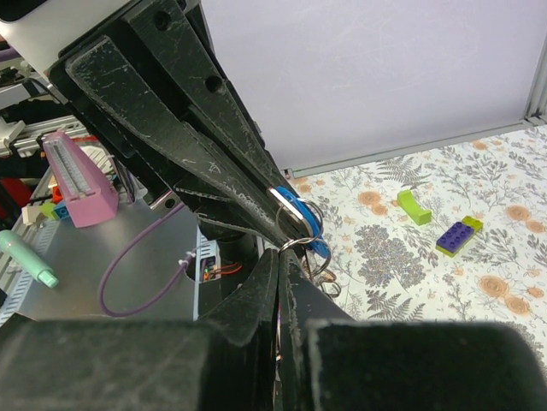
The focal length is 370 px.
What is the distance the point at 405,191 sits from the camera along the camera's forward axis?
0.713 metres

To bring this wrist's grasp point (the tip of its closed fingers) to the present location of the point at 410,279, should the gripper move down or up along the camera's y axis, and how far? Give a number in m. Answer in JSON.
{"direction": "down", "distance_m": 0.099}

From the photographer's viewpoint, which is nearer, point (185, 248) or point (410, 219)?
point (410, 219)

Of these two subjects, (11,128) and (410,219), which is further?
(11,128)

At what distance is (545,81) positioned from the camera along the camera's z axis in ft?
2.815

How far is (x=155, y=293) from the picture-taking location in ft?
2.153

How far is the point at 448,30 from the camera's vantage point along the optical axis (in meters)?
0.778

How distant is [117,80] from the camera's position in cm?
15.2

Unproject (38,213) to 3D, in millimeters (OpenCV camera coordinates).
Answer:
(-569, 20, 902)

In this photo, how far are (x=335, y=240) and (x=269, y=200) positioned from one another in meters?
0.537

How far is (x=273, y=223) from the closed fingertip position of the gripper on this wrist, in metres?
0.016

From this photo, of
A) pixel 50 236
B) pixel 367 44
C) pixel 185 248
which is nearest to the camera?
pixel 185 248

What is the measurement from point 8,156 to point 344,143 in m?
1.121

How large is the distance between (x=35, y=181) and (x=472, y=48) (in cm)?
233.5

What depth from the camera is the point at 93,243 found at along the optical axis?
795 millimetres

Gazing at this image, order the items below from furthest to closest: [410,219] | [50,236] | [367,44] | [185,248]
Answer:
[50,236] → [367,44] → [185,248] → [410,219]

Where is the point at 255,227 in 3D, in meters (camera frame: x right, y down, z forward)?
(-0.009, 0.011, 0.180)

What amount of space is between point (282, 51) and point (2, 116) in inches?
41.79

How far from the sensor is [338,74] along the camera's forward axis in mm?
813

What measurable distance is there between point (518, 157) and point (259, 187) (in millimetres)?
803

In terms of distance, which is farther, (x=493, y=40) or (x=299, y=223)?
(x=493, y=40)

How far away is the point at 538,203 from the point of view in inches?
25.94

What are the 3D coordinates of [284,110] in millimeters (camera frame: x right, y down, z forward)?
(25, -217, 853)

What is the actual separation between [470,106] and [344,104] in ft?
1.067

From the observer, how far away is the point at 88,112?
16.3 centimetres

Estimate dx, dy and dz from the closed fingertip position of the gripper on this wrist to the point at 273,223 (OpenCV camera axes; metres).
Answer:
(-0.003, -0.012, 0.011)

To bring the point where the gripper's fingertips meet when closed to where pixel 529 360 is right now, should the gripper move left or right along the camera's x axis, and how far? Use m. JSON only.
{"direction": "right", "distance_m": 0.019}
